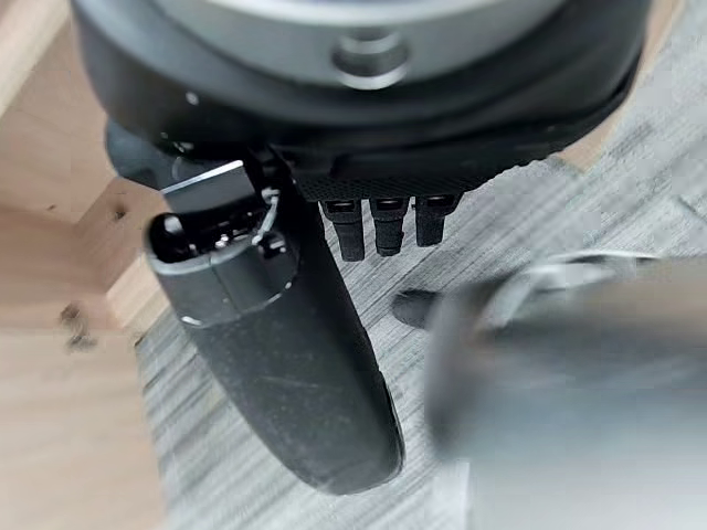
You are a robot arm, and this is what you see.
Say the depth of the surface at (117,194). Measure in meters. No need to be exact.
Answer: 0.65 m
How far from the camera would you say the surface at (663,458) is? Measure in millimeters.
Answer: 84 mm
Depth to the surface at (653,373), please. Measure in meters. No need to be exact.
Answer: 0.09 m
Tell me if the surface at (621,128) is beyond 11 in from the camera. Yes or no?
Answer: yes
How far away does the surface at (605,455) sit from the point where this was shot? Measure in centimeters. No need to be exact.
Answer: 9 cm
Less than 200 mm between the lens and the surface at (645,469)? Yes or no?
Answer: yes
